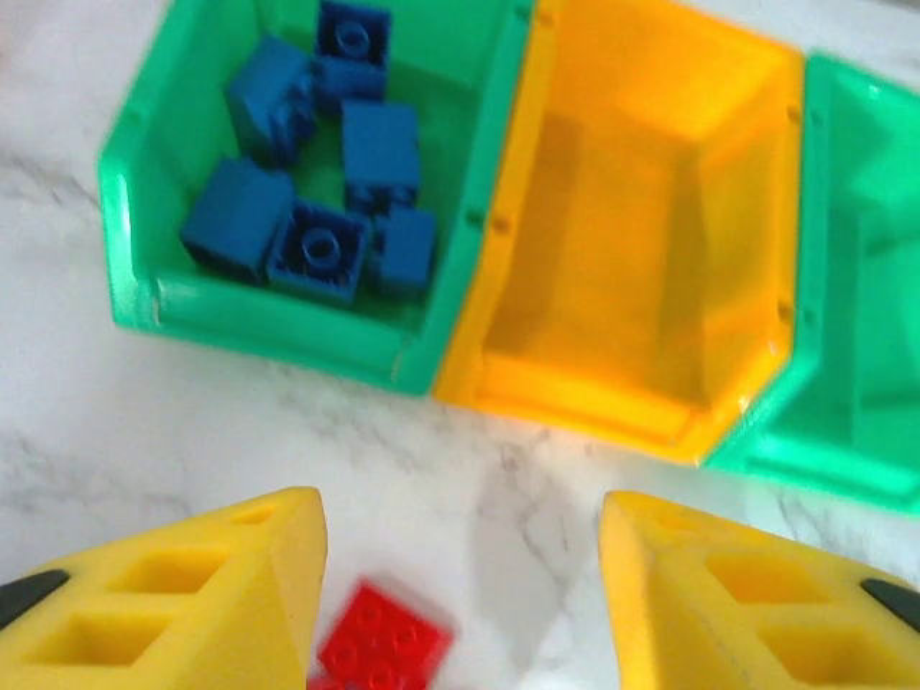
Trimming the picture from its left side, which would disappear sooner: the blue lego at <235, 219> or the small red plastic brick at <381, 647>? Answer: The blue lego
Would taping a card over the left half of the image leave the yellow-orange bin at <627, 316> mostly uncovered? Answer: Yes
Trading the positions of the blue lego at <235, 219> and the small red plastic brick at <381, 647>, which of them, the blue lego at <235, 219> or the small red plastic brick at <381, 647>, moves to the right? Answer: The blue lego
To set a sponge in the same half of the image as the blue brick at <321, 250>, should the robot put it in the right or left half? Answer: Left
